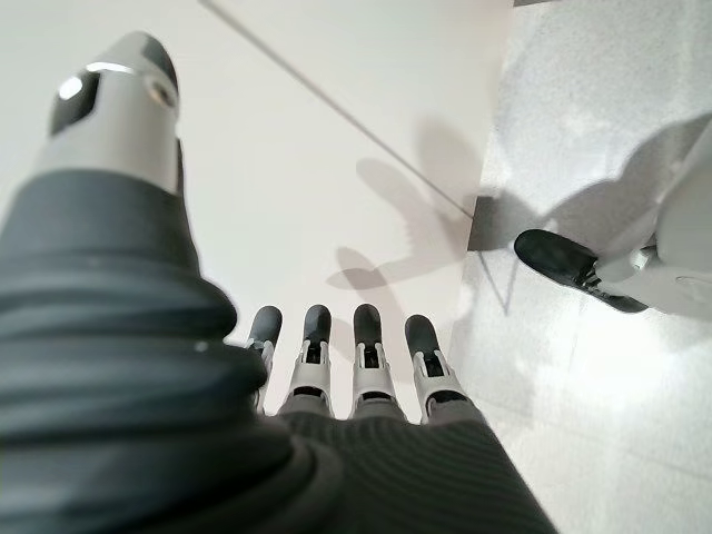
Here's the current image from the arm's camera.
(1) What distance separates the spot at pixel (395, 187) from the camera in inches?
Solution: 13.7
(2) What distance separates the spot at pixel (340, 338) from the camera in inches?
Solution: 12.0
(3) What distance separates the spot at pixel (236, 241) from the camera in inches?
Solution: 7.7
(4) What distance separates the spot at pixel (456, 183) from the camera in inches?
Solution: 20.2
